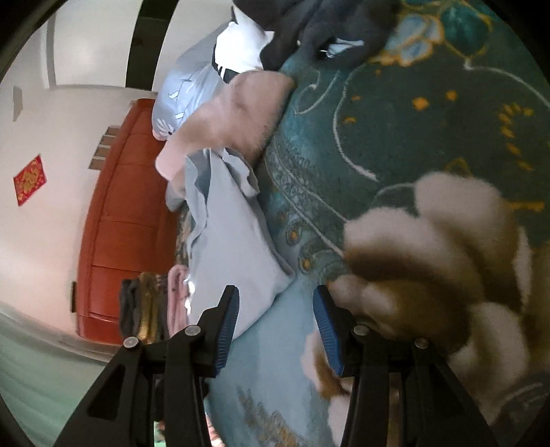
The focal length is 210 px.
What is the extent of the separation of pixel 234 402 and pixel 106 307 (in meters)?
1.031

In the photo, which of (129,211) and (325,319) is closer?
(325,319)

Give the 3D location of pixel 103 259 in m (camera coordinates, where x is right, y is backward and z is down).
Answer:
(-0.921, -0.862, 0.119)

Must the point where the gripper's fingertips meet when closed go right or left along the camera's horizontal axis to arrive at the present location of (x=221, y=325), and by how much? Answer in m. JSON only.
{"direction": "left", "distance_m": 0.024}

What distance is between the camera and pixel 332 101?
136mm

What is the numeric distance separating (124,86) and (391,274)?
231.1 centimetres

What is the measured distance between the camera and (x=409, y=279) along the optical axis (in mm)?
75

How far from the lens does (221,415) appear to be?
0.260 meters

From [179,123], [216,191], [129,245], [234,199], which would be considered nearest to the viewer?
[234,199]

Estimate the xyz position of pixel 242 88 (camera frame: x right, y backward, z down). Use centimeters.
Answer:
(-4.3, -23.1, -20.0)

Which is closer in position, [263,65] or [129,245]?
[263,65]

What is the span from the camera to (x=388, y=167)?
92mm

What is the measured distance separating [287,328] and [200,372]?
0.305 ft

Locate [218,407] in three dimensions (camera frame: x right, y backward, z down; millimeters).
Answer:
(-100, -273, 303)

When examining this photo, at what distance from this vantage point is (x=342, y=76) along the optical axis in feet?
0.413

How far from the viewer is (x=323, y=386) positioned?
10.3cm

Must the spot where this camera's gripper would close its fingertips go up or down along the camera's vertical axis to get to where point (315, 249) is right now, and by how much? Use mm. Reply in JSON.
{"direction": "up", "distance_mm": 28}

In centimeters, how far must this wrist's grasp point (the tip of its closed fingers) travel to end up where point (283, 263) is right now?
3.7

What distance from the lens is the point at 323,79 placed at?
0.148m

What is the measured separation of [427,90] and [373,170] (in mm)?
57

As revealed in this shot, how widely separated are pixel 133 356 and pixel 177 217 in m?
1.207

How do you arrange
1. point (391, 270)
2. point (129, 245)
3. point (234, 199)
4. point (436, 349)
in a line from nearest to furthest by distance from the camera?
point (436, 349), point (391, 270), point (234, 199), point (129, 245)

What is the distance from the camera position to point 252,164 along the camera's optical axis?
9.62 inches

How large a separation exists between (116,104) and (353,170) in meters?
2.099

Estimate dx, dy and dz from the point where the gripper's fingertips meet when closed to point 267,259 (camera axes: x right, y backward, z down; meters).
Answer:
(-0.007, -0.042, -0.018)

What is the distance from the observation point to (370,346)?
6.3cm
